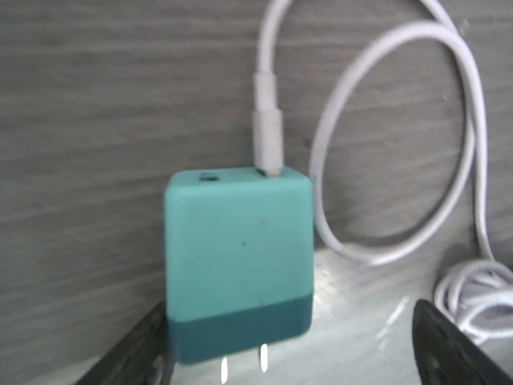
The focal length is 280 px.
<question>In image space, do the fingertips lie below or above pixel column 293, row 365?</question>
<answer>above</answer>
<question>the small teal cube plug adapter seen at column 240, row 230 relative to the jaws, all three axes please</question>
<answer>1.2 cm left / 4.1 cm up / 0.7 cm back</answer>
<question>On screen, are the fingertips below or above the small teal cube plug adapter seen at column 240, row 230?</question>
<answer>below</answer>
